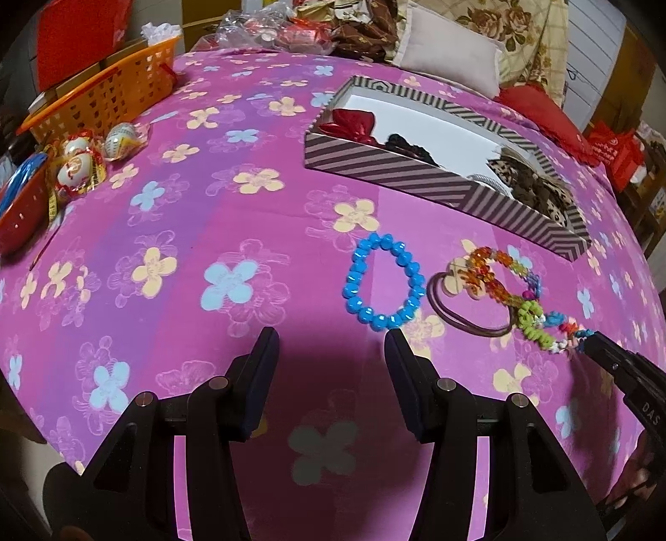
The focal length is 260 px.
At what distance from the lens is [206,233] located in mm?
175

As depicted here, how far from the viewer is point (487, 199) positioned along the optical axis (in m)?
0.20

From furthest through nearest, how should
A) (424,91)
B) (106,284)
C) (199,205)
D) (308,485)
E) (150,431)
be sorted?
(424,91) > (199,205) > (106,284) > (308,485) > (150,431)

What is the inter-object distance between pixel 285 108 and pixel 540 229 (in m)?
0.33

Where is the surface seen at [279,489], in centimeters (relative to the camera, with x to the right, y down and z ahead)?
(-2.7, 11.2, 9.6)

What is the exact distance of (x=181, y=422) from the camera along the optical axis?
2.46 inches

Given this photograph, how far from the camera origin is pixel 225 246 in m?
0.17

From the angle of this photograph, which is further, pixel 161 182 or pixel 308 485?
pixel 161 182

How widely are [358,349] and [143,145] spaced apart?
339mm

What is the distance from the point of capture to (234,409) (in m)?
0.07

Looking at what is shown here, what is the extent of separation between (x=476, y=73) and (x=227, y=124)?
2.888ft

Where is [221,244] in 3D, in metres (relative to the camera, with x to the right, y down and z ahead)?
(-0.078, -0.018, 0.171)

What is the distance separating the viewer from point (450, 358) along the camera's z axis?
145 millimetres

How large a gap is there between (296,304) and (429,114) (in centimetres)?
36.1

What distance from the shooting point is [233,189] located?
0.664 feet

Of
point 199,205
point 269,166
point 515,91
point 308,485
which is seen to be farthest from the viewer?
point 515,91

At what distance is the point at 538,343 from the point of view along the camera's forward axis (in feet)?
0.51

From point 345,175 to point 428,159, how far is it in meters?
0.09

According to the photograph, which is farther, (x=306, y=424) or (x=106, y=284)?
(x=106, y=284)

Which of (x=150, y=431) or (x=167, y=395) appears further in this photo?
(x=167, y=395)

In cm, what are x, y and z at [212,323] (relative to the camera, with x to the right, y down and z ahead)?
(-7.2, 3.2, 14.1)

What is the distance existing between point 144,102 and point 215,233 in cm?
37.6

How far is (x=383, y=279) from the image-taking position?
0.559 ft
